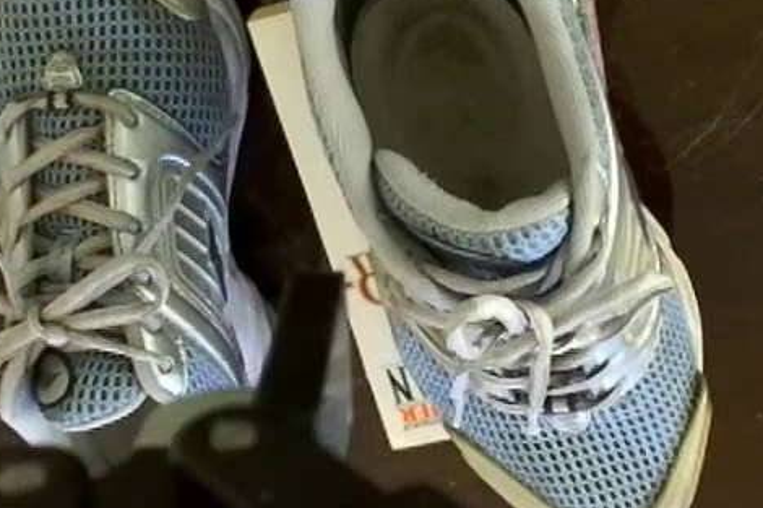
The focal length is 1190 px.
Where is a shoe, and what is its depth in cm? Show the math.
Location: (541, 297)
Opposite edges: (355, 217), (614, 137)
Span in the image = √((614 − 355)² + (217 − 137)²) = 271 px
Actual span ≈ 7.3 cm
Depth = focal length × actual span / span in the image = 1190 × 7.3 / 271 = 32.1 cm
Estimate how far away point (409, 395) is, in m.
0.462
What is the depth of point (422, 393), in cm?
46.1
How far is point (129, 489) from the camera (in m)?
0.113
